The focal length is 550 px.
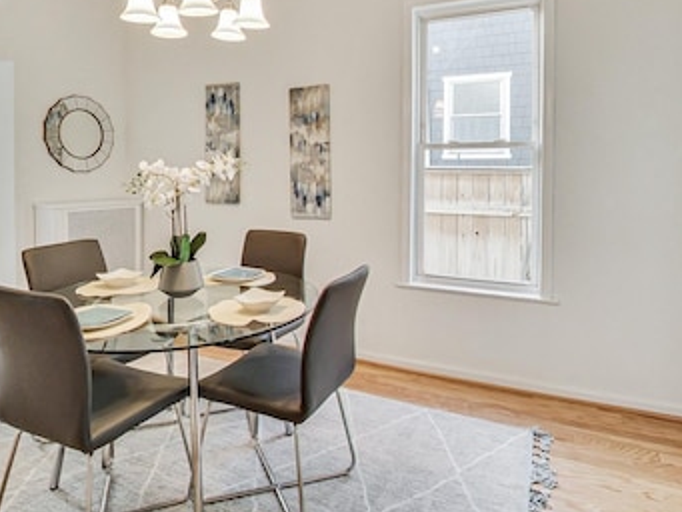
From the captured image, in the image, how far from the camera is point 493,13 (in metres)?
3.06

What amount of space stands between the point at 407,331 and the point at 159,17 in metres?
2.30

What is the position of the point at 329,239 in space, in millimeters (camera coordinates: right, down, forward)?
(-81, -128, 3631)

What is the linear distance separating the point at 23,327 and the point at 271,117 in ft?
8.10

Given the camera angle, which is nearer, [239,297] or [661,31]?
[239,297]

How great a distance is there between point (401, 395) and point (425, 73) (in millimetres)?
1910

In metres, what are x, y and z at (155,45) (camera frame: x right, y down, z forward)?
(-1.46, -1.67, 4.13)

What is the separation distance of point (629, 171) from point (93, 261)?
2778 millimetres

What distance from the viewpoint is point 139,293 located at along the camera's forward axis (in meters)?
2.27

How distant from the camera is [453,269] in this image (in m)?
3.41

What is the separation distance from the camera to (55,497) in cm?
214

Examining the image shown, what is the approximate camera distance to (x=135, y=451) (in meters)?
2.49

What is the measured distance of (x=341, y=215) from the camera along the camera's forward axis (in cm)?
357

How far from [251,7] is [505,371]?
2.39 metres

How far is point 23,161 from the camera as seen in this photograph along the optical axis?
3.70 m

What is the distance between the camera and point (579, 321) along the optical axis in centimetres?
301

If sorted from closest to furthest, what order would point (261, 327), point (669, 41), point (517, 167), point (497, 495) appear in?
point (261, 327)
point (497, 495)
point (669, 41)
point (517, 167)

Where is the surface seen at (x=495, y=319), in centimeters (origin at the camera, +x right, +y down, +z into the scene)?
(89, 35, 321)

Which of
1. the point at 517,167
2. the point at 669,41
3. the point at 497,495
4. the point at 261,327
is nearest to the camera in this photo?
the point at 261,327

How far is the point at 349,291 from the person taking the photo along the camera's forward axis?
6.25 feet

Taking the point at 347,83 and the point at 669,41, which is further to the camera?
the point at 347,83

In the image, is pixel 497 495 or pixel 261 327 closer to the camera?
pixel 261 327

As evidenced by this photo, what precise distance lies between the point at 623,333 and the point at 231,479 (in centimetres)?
208
